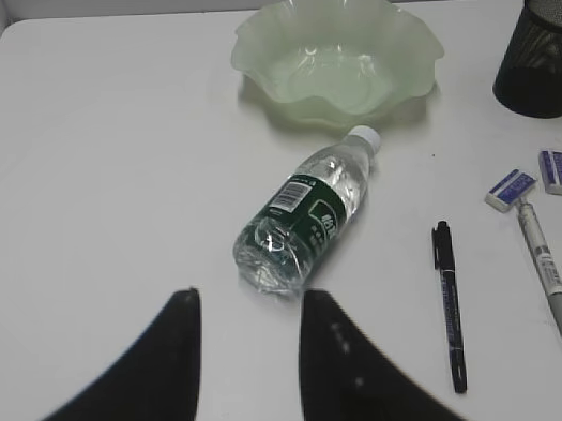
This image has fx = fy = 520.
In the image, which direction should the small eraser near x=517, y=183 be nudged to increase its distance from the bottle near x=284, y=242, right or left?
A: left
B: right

B: right

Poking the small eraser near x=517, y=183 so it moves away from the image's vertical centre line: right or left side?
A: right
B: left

B: left

